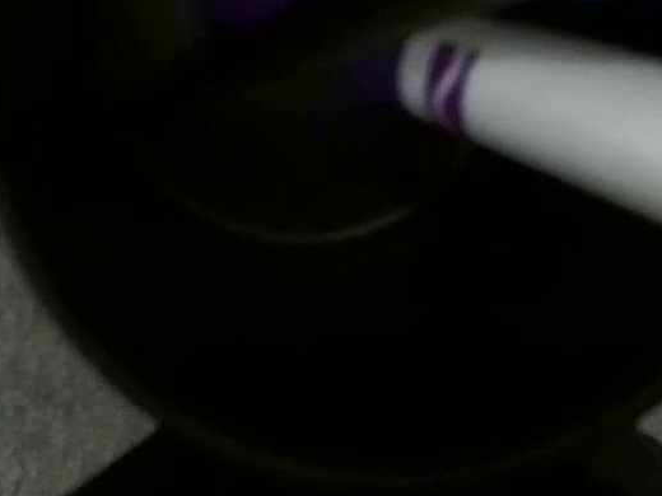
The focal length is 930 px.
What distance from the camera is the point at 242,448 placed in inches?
3.73

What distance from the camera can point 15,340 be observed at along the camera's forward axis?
7.81 inches

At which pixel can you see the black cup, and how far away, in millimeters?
(331, 336), 127 millimeters

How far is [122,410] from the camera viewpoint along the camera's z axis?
208 mm

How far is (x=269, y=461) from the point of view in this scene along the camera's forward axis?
9.5 centimetres

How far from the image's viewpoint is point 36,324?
19.8 centimetres
